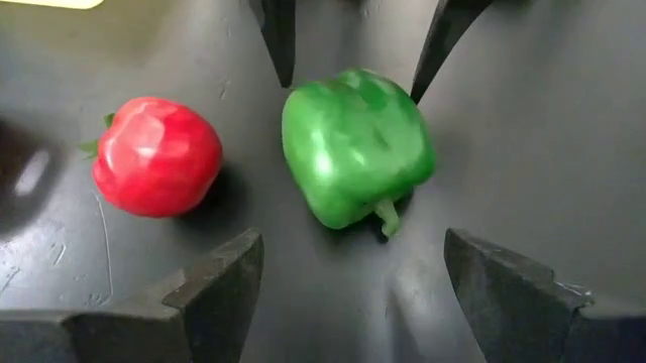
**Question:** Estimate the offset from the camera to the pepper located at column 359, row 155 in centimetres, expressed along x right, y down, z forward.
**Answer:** (1.5, -1.3, 14.7)

